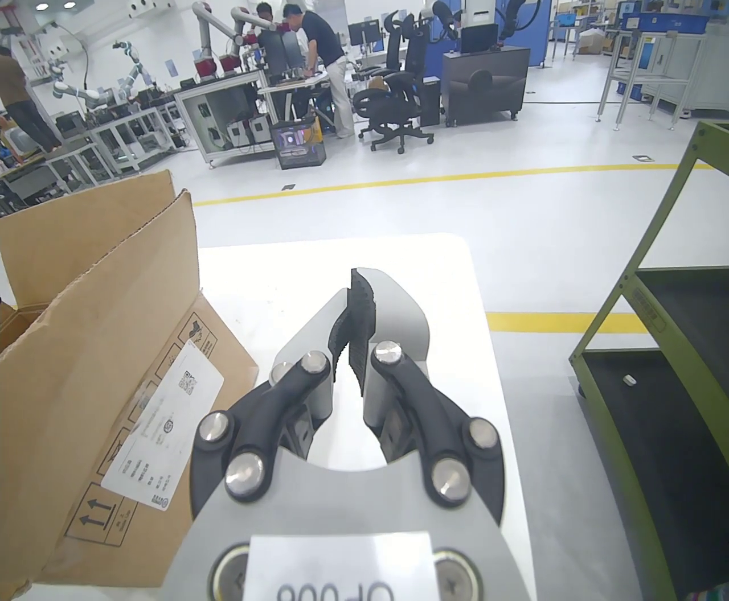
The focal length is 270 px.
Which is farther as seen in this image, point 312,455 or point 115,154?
point 115,154

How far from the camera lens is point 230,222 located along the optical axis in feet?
7.047

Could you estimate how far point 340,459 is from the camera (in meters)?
0.295

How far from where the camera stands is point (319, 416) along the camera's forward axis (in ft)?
0.287

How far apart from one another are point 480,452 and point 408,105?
10.440ft

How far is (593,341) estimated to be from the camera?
92.8cm

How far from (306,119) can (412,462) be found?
9.991 feet

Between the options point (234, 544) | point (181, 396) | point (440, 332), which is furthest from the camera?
point (440, 332)

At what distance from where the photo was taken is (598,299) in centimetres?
105.8

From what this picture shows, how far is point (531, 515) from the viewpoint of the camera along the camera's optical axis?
2.124 feet

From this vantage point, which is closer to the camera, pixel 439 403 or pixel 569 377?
pixel 439 403

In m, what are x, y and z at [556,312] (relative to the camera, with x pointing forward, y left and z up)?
(1.058, -0.826, -0.076)

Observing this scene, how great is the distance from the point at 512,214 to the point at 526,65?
2117 millimetres

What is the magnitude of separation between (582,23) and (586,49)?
17.04 inches

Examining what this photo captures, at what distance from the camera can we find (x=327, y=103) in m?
3.141

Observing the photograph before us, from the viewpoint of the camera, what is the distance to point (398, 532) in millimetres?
51

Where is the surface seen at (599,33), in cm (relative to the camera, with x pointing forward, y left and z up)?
(387.9, -418.5, 438.4)

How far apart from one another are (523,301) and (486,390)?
0.984 m

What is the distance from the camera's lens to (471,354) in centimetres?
35.6

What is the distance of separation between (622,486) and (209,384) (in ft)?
3.058

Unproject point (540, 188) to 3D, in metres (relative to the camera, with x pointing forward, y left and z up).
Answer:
(1.733, -1.253, 0.703)

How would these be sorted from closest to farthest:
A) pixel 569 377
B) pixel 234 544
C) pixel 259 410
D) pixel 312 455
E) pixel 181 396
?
pixel 234 544, pixel 259 410, pixel 181 396, pixel 312 455, pixel 569 377
